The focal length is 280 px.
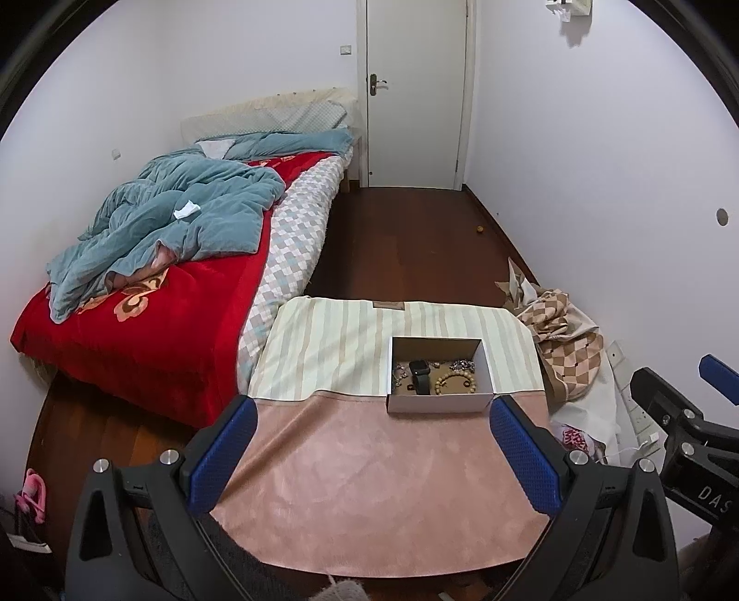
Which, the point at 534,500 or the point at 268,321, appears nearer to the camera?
the point at 534,500

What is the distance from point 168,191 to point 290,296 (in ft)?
2.485

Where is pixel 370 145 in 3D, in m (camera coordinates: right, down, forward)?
(-0.009, -1.414, 2.083)

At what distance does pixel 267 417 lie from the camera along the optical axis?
46.1 centimetres

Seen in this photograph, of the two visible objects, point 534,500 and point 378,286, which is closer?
point 534,500

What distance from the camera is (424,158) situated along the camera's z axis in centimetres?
216.1

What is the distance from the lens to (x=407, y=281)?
1.432 meters

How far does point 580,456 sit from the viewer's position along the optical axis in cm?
6.2

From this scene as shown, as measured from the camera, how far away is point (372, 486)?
384mm

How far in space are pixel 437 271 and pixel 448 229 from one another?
1.673ft

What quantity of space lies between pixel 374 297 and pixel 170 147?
2.473 metres

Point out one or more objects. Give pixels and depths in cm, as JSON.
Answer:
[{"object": "table", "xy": [370, 486], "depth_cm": 38.4}]

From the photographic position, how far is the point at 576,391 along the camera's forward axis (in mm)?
716

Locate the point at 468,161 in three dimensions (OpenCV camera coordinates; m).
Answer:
(0.852, -1.343, 2.132)

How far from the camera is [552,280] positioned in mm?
1184

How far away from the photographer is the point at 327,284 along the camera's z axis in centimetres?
141.3

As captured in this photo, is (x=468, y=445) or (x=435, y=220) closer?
(x=468, y=445)

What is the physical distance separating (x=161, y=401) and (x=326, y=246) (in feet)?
4.224
